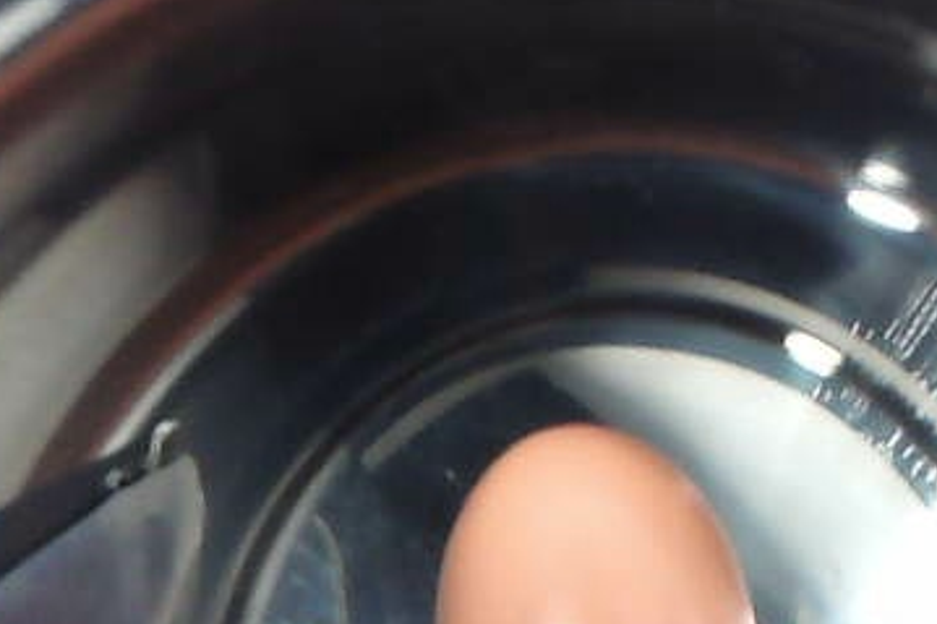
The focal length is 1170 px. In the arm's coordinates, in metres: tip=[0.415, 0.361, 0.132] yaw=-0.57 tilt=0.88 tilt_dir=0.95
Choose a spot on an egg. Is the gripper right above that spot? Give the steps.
Egg: at (596, 612)
Spot straight below the gripper: (597, 505)
Gap right in the picture ≈ 0.000 m
Gap up in the picture ≈ -0.013 m
Picture right, in the arm's axes = (cos(yaw), sin(yaw)) = (cos(-0.57), sin(-0.57)) = (0.842, -0.540)
Picture up, in the arm's axes = (-sin(yaw), cos(yaw)) = (0.540, 0.842)
Move = gap right * picture right + gap up * picture up = 0.000 * (0.842, -0.540) + (-0.013) * (0.540, 0.842) = (-0.007, -0.011) m
Goal = tip + move = (0.415, 0.361) + (-0.007, -0.011) = (0.408, 0.350) m
Length of the move = sqrt((-0.007)^2 + (-0.011)^2) = 0.013 m
Lined up (within 0.02 m)? 0.013 < 0.02, so yes
